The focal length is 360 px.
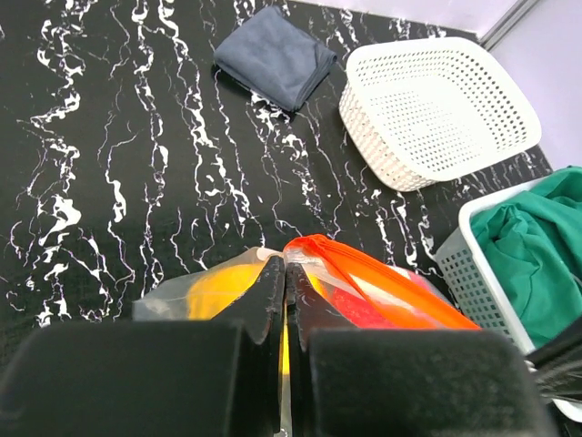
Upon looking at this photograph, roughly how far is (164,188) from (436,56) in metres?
0.545

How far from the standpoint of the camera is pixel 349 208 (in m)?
0.506

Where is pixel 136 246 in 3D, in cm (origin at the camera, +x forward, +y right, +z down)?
(38.6, -17.0, 2.7)

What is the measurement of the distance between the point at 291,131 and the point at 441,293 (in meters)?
0.318

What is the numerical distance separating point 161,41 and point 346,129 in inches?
12.03

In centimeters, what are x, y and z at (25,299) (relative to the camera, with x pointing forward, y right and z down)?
(33.2, -25.3, 7.4)

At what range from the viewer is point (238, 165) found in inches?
18.60

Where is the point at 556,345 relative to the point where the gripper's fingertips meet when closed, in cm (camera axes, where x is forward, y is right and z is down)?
(11.1, 19.8, 7.2)

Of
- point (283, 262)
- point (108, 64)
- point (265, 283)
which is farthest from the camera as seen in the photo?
point (108, 64)

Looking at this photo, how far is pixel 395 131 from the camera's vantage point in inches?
23.49

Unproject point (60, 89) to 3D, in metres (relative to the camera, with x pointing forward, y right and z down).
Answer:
(0.431, -0.285, -0.162)

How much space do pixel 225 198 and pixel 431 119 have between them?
0.423 meters

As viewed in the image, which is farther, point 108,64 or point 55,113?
point 108,64

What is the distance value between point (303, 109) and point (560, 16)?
626 millimetres

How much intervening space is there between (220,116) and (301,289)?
0.431 meters

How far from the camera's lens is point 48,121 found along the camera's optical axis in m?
0.410

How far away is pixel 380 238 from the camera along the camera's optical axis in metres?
0.503

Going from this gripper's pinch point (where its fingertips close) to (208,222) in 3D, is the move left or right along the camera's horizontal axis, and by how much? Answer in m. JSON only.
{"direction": "left", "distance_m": 0.098}

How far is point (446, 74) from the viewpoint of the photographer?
68.5 cm

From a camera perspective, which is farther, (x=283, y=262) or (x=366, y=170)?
(x=366, y=170)

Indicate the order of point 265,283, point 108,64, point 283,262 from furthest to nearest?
point 108,64, point 283,262, point 265,283

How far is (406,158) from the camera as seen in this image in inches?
18.13

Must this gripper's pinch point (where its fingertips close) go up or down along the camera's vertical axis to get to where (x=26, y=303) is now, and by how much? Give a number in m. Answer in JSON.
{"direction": "down", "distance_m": 0.058}

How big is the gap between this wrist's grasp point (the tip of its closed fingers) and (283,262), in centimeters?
0.3

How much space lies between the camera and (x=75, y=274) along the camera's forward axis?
13.97 inches

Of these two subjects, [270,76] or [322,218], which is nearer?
[322,218]

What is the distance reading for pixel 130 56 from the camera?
485mm
